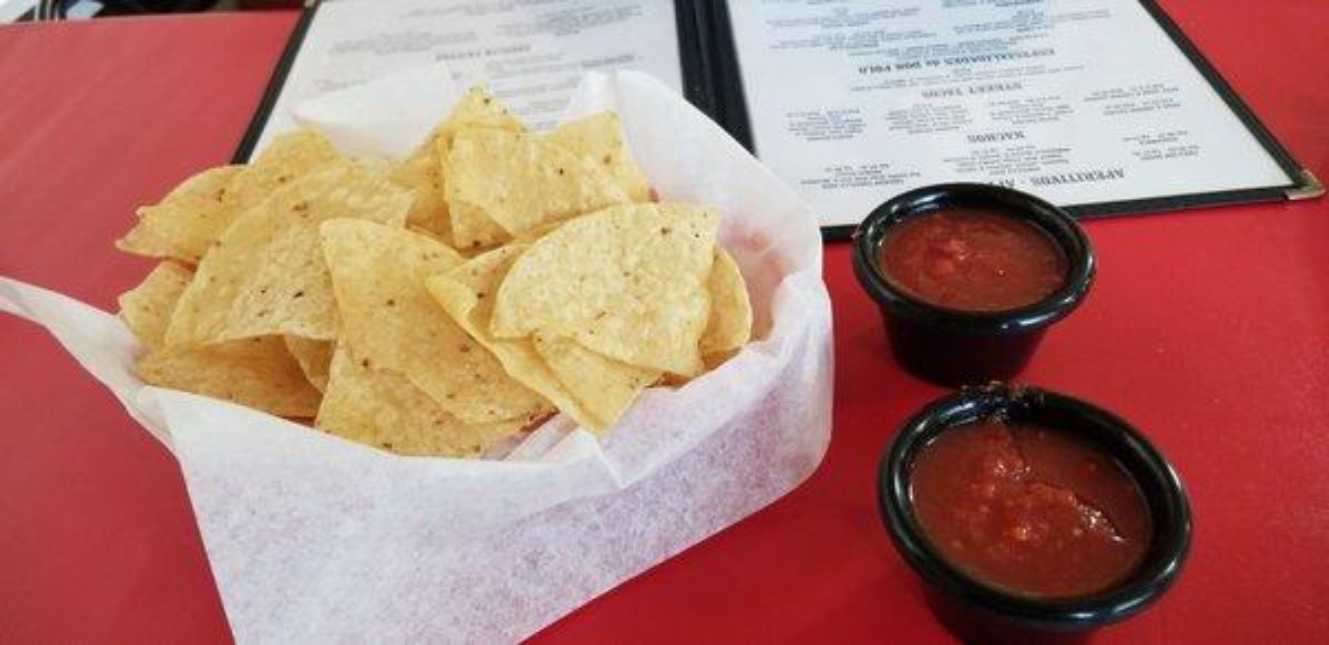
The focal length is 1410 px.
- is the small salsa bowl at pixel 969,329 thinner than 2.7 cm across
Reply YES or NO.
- NO.
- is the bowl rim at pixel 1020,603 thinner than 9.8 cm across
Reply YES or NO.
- YES.
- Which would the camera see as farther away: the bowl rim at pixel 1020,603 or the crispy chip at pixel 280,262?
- The crispy chip.
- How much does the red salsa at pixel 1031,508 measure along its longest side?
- About 6 cm.
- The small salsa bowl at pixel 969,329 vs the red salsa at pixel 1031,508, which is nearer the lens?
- The red salsa.
